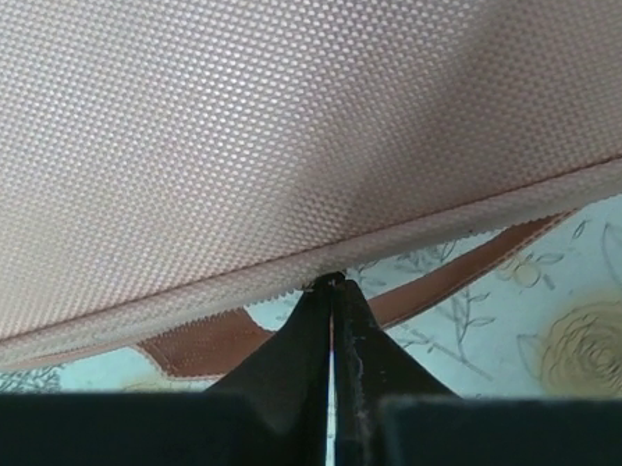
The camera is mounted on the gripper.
How far apart are the spot at pixel x=433, y=59 and the spot at pixel x=67, y=79 in real space, point to point, in cm?
=> 7.3 centimeters
how far away is the spot at pixel x=351, y=159 from the camera in this shot
Report lengths in cm.
=> 10.8 centimeters
Could you estimate how far the spot at pixel x=433, y=59 is from the camera, in cm?
=> 10.2 centimeters
Which is nearer in depth, the spot at pixel x=607, y=326 or the spot at pixel x=330, y=210?
=> the spot at pixel x=330, y=210
